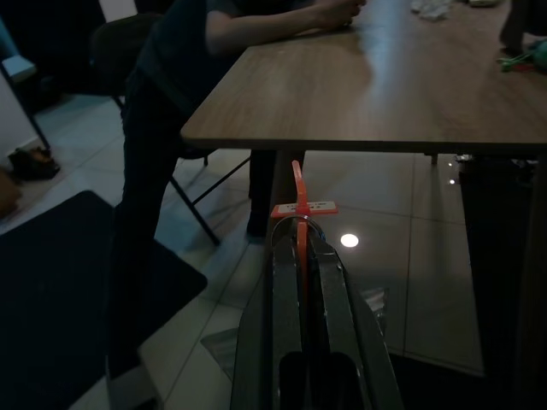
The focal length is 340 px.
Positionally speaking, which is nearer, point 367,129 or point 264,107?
point 367,129

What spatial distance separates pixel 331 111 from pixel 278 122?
7.8 centimetres

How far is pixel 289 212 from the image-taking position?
0.120 meters

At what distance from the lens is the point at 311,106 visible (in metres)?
0.495

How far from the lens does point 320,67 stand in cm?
62.6

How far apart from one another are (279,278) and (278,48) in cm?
76.5

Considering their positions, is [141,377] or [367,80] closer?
[367,80]

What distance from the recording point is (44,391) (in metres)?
0.895

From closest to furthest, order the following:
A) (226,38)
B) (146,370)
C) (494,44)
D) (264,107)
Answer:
(264,107) < (494,44) < (226,38) < (146,370)

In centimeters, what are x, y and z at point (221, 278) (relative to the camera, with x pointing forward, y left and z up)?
(118.2, 18.0, -25.4)

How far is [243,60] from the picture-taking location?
2.306 ft

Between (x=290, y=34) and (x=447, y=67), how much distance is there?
36.9 cm

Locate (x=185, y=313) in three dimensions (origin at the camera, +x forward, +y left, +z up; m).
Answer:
(1.078, 0.281, -0.345)

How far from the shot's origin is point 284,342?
0.066 metres

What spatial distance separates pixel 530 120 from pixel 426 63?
0.237m

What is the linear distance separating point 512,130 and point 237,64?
19.44 inches

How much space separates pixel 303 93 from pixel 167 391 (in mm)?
821

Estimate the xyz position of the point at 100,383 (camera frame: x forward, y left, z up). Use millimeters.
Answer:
(906, 463, -477)

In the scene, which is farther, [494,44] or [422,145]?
[494,44]

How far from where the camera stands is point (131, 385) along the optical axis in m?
0.855

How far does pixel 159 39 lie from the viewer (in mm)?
1023

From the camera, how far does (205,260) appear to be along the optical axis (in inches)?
49.09

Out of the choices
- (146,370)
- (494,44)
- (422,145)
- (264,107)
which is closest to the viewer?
(422,145)
